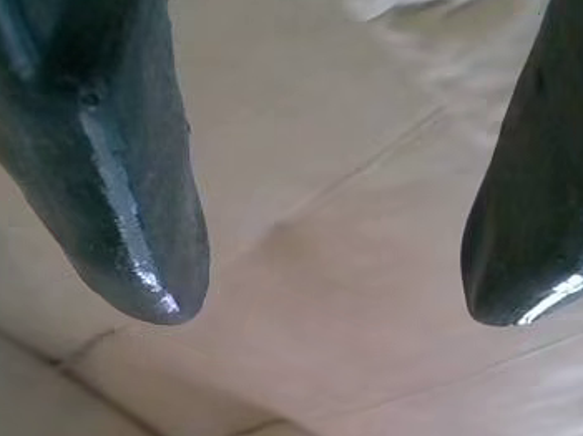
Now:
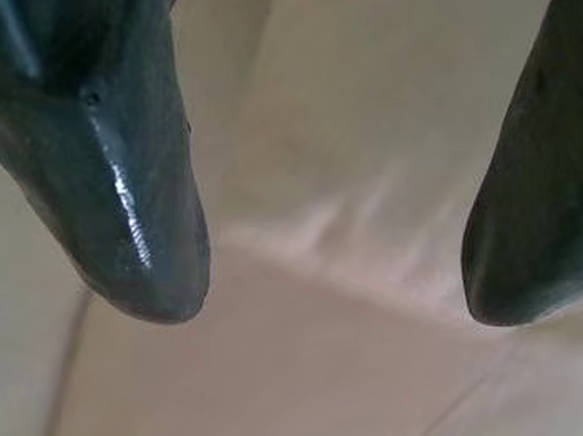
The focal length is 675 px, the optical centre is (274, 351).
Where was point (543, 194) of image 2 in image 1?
on the gripper
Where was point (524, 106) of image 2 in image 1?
on the gripper
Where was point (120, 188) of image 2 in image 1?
on the gripper
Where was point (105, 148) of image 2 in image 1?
on the gripper
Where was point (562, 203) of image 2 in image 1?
on the gripper
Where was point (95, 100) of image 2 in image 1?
on the gripper
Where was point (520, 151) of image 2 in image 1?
on the gripper
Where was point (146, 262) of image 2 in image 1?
on the gripper
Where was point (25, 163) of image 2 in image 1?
on the gripper
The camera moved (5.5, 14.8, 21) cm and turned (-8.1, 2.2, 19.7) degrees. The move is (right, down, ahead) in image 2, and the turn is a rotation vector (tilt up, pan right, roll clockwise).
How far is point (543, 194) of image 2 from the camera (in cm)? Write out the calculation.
Match in image 1: it moves with the camera, so can't triangulate
Estimated depth ~ 7.2 cm
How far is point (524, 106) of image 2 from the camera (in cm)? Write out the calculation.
Match in image 1: it moves with the camera, so can't triangulate
Estimated depth ~ 7.5 cm
